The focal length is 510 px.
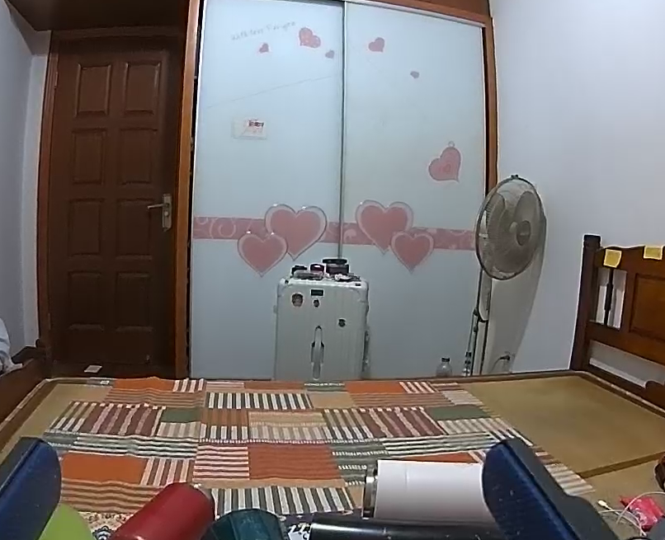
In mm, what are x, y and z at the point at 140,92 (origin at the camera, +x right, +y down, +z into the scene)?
(-1098, -1060, 2702)

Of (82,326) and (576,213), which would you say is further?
(82,326)

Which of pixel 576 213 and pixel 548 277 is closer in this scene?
pixel 576 213

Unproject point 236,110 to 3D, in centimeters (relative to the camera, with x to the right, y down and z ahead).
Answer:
(-43.4, -75.2, 226.0)

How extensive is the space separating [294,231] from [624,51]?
164.7 centimetres

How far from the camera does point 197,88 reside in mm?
2196

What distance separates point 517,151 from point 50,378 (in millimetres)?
2230

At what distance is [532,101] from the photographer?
2172 mm

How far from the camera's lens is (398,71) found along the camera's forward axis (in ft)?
7.841

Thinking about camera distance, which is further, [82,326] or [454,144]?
[82,326]

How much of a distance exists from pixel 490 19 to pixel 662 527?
258.1 cm

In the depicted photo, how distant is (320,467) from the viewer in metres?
0.980

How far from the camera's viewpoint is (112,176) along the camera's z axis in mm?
2708

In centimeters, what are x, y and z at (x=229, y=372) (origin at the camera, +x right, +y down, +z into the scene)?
(-48.4, 48.5, 234.0)

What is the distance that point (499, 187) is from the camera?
2014 mm

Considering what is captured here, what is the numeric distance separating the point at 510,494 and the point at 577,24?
2.234 meters

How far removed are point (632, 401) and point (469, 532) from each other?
1409mm

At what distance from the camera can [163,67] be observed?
2.715 metres

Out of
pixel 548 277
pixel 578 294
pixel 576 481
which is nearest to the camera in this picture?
pixel 576 481

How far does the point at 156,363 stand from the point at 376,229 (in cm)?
148.7

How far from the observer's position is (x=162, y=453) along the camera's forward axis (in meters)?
0.986

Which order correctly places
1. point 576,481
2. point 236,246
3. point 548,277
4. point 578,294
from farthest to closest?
point 236,246, point 548,277, point 578,294, point 576,481

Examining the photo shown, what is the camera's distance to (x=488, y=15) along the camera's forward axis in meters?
2.455
